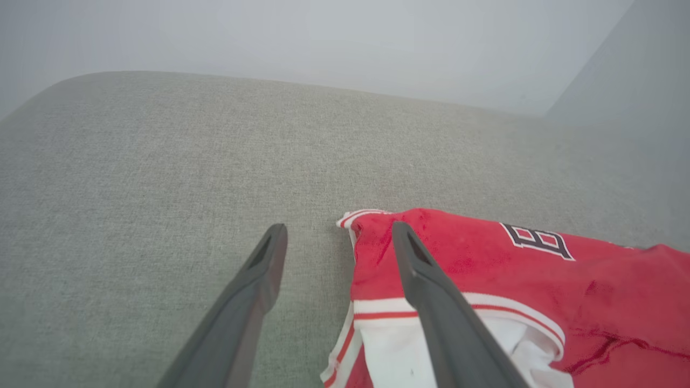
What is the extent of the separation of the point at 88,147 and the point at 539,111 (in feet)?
2.945

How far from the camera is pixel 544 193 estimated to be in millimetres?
289

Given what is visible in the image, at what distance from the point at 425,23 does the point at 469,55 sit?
0.412 ft

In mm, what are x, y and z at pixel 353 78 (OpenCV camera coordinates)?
(19, -276, 568)

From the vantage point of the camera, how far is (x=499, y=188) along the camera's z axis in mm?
280

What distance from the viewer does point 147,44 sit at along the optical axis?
1.569 feet

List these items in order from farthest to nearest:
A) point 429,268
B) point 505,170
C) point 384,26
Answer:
1. point 384,26
2. point 505,170
3. point 429,268

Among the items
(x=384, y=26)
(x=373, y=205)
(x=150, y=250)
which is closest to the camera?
(x=150, y=250)

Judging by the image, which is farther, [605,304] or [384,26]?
[384,26]

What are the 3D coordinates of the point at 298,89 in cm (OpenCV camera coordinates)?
(-6.5, -16.3, 36.6)

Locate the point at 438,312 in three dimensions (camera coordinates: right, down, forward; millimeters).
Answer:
(24, 28, 68)

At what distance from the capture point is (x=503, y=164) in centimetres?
31.0

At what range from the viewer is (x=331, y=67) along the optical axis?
54.7cm

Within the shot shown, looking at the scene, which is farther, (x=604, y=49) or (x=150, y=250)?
(x=604, y=49)

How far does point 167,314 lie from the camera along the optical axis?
0.165 metres

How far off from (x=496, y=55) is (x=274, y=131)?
1.793ft

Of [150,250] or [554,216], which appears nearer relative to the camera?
[150,250]

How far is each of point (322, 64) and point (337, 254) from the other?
1.550 feet

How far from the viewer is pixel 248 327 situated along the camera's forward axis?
0.221 ft

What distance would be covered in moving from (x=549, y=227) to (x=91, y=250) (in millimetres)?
394

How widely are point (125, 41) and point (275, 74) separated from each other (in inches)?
10.98

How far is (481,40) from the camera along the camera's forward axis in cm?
53.1

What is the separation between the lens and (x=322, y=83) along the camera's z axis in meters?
0.567
